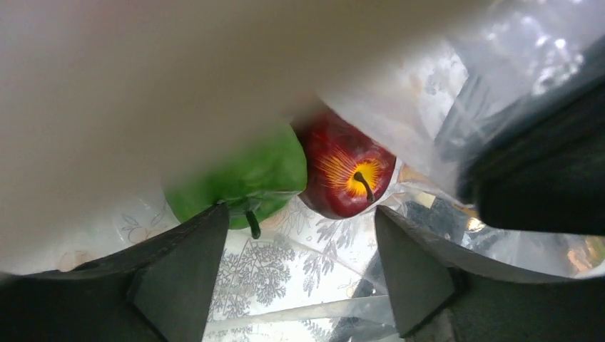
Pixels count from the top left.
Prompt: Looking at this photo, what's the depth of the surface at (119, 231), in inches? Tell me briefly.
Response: Looks like 6.6 inches.

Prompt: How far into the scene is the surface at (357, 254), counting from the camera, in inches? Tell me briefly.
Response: About 10.5 inches.

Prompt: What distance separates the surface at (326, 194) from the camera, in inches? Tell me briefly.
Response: 6.5 inches.

